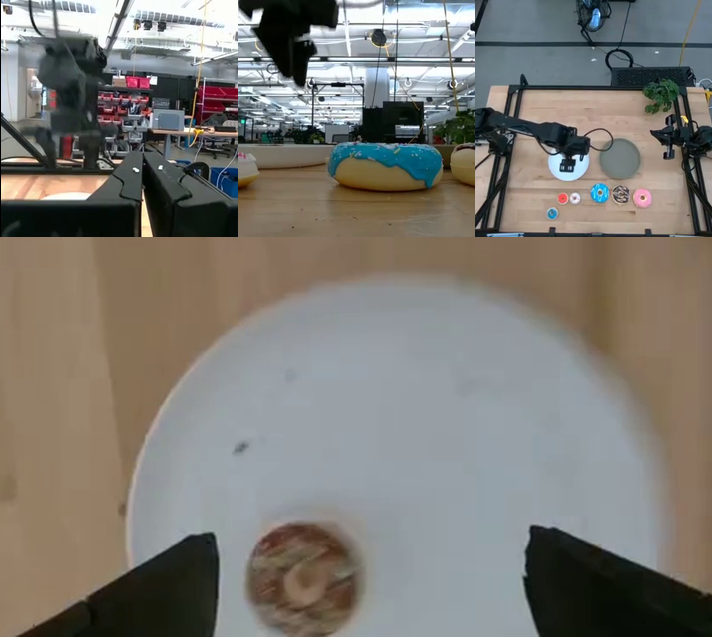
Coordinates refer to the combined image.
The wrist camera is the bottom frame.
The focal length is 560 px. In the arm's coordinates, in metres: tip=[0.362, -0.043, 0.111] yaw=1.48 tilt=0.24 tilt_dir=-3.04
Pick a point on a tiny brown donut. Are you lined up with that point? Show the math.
Tiny brown donut: pixel (303, 582)
Going straight down, the gripper lands at: (356, 463)
Offset right in the image ≈ -0.021 m
Offset up in the image ≈ -0.048 m
Image right, in the arm's axes = (cos(yaw), sin(yaw)) = (cos(1.48), sin(1.48)) = (0.091, 0.996)
Image up, in the arm's axes = (-sin(yaw), cos(yaw)) = (-0.996, 0.091)
Move = offset right × image right + offset up × image up = -0.021 × (0.091, 0.996) + (-0.048) × (-0.996, 0.091) = (0.046, -0.025) m
New position = tip + move = (0.362, -0.043) + (0.046, -0.025) = (0.408, -0.068) m
Length of the move = √(0.046² + (-0.025)²) = 0.052 m
Lined up (within 0.02 m)? 0.052 ≥ 0.02, so no
